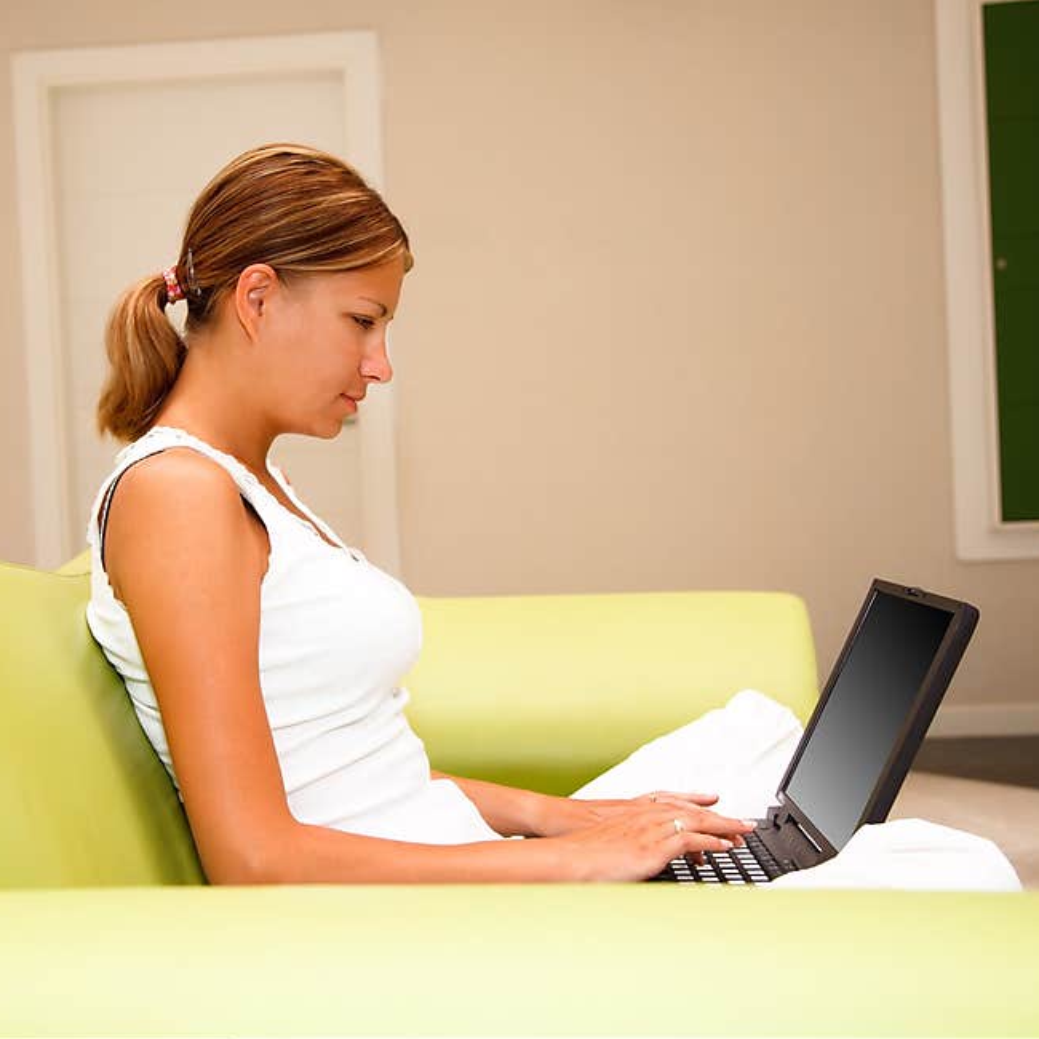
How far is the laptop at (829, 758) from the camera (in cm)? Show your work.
Edges: (955, 598), (742, 884)
True size ≈ 34.5 cm
Size in pixels = √((955 - 742)² + (884 - 598)²) = 357 px
Focal length ≈ 1500 px
Depth = focal length · true size / size in pixels = 1500 · 34.5 / 357 = 145.0 cm
